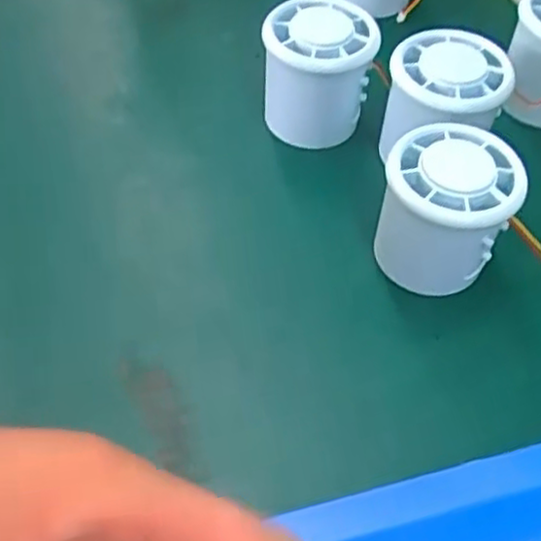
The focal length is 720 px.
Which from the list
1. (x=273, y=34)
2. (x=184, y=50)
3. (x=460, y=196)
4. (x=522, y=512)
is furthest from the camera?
(x=184, y=50)

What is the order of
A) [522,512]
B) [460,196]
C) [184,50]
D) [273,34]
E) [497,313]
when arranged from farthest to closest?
[184,50] > [273,34] > [497,313] > [460,196] > [522,512]

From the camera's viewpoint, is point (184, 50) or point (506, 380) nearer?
point (506, 380)

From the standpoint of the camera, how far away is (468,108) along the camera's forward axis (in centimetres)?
33.4

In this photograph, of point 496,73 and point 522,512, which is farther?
point 496,73

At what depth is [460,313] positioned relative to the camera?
1.087 ft

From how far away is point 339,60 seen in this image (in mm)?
350

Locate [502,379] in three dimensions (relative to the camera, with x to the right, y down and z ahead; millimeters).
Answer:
(99, 47, 311)

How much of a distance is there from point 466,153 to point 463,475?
0.136m

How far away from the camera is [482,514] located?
0.244m

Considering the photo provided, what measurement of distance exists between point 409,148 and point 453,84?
49mm

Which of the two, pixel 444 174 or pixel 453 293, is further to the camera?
pixel 453 293

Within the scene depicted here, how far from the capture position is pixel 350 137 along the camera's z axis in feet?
1.306

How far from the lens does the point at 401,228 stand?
1.097 ft

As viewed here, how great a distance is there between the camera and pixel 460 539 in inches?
9.53

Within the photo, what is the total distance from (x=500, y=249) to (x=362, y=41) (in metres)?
0.122

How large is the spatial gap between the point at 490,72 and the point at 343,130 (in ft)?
0.263

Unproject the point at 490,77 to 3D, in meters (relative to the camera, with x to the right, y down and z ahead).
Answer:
(0.103, -0.090, 0.343)

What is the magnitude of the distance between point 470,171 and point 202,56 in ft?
0.647

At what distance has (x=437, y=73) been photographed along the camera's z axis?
346mm

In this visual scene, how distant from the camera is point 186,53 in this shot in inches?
17.08

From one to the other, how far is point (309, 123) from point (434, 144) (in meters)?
0.086

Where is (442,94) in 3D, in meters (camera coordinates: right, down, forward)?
(0.080, -0.082, 0.342)
